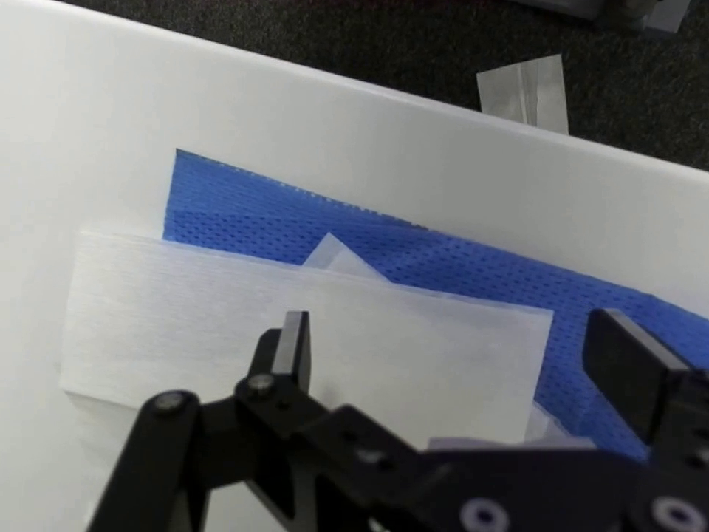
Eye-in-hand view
**Between point (571, 491) and point (136, 406), which is nearer the lens?**
point (571, 491)

**How do point (614, 485) and the white paper towels at (427, 361) compare, which is closer to the camera?**
point (614, 485)

**How much distance lies between point (408, 177) and the white paper towels at (427, 361), point to point? In cm, please.**
7.0

